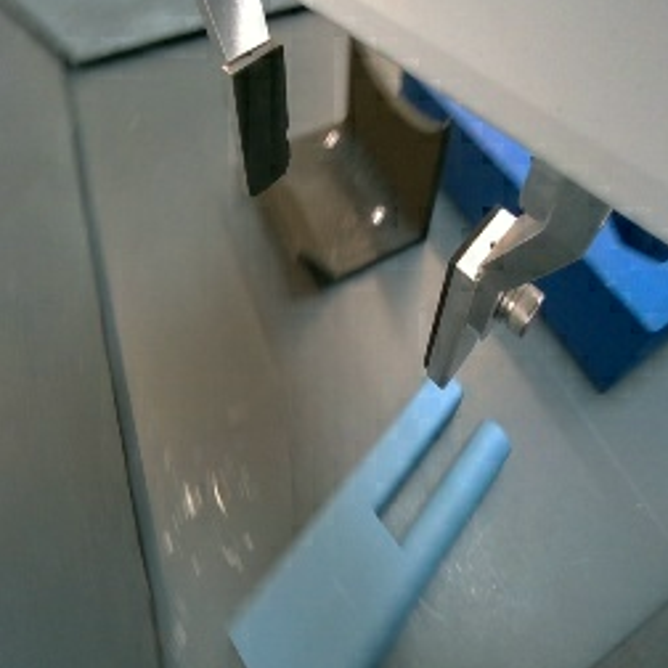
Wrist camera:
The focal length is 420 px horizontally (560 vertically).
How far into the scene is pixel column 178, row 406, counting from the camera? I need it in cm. I'd say 24.4 centimetres.
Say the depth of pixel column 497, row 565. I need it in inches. 8.3 inches or so.
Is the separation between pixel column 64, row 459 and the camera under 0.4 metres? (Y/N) Y
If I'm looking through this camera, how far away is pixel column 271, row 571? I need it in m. 0.206 metres or so.
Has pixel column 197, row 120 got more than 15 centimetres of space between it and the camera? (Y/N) Y
